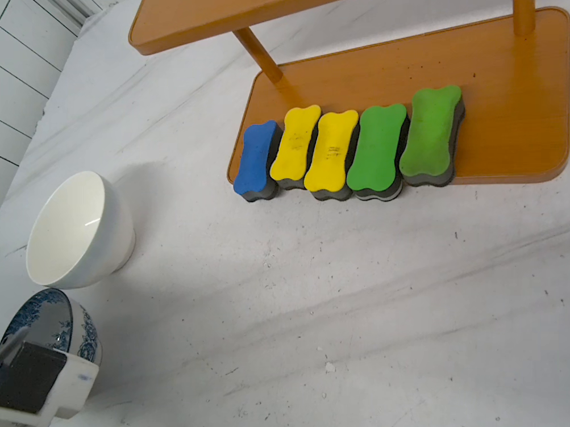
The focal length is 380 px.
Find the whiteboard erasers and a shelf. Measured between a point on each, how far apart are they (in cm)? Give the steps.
Whiteboard erasers: at (376, 150), depth ≈ 29.6 cm
Shelf: at (516, 90), depth ≈ 28.4 cm
Difference across the image ≈ 11.0 cm
Depth difference = 29.6 - 28.4 = 1.2 cm
Distance = sqrt(difference across the image^2 + depth difference^2) = sqrt(11.0^2 + 1.2^2) = 11.1 cm
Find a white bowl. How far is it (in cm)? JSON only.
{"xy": [74, 233], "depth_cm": 43.1}
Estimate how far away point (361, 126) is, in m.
0.311
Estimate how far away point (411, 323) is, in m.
0.268
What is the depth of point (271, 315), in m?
0.320
